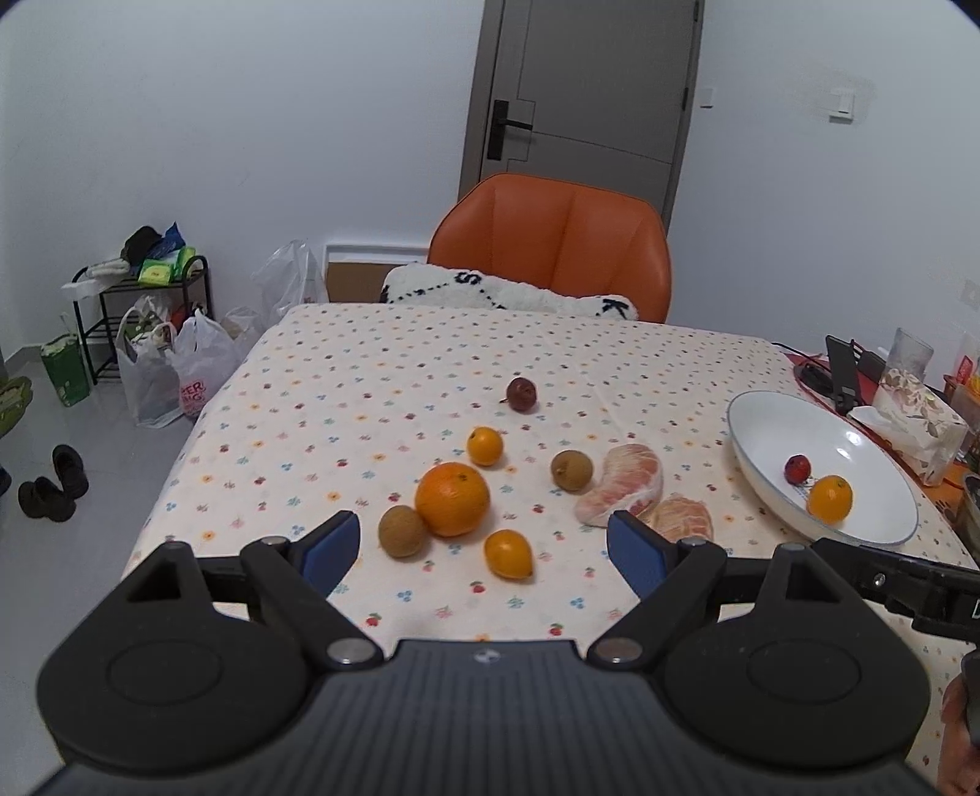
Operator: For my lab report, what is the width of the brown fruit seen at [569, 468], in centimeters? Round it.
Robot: 3 centimeters
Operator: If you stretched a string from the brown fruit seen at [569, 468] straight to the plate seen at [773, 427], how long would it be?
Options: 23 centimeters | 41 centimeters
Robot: 23 centimeters
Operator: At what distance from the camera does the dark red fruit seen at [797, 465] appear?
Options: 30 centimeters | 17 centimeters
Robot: 30 centimeters
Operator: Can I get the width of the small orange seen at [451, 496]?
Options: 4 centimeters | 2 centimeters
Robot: 4 centimeters
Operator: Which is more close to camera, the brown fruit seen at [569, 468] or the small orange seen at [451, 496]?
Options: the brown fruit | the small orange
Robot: the small orange
